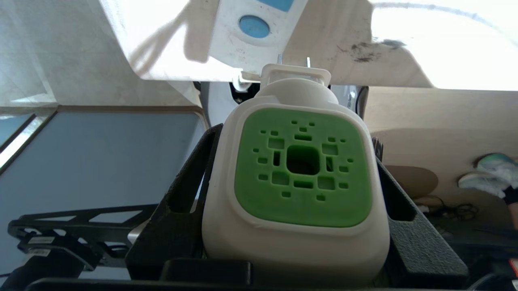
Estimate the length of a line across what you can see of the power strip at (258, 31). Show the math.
True span: about 6.7 cm
Endpoints: (215, 21), (288, 39)
Apparent span = sqrt((288 - 215)^2 + (39 - 21)^2) = 75 px
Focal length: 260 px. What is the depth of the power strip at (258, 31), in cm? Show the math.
Distance from the camera = focal length * true span / apparent span = 260 * 6.7 / 75 = 23.2 cm
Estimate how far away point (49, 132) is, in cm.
128.0
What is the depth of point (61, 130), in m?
1.287
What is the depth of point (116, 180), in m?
1.096
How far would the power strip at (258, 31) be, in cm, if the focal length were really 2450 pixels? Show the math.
Distance from the camera = focal length * true span / apparent span = 2450 * 6.7 / 75 = 218.9 cm
